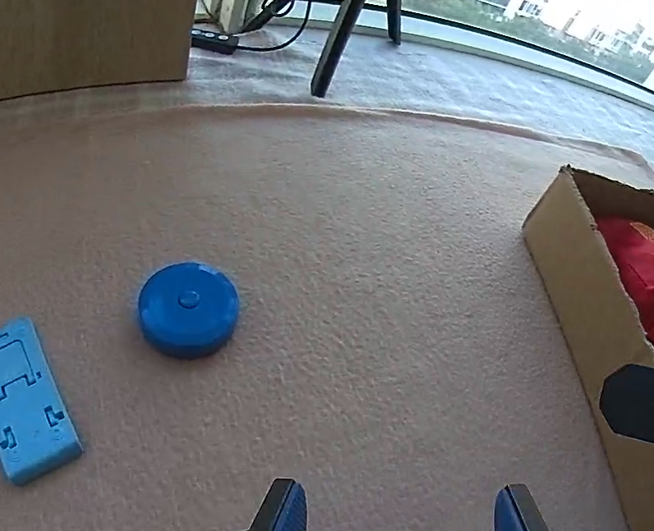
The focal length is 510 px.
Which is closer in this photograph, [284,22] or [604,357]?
[604,357]

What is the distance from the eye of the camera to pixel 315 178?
342 mm

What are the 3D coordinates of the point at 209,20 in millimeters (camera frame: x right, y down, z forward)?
(-128, -259, 476)

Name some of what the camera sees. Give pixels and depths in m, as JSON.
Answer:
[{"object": "flat light-blue holder", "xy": [25, 400], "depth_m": 0.190}, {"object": "pink felt mat", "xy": [398, 260], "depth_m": 0.309}, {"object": "round blue disc", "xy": [189, 311], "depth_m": 0.233}]

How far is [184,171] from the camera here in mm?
317

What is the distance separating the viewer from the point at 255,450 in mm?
208

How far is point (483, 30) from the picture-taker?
0.641m

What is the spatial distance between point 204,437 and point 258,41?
393mm

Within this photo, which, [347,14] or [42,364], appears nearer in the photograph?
[42,364]

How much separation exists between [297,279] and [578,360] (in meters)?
0.179

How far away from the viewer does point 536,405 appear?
26.0 cm

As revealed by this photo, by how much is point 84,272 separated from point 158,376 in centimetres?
7.6

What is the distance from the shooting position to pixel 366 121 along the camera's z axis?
0.411 meters

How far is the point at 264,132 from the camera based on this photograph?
0.365 metres

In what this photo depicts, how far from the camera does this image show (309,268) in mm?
286

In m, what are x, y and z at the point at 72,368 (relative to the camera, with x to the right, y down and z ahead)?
(-0.120, 0.043, 0.212)

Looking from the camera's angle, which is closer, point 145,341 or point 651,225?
point 145,341

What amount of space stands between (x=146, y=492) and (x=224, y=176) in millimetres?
204
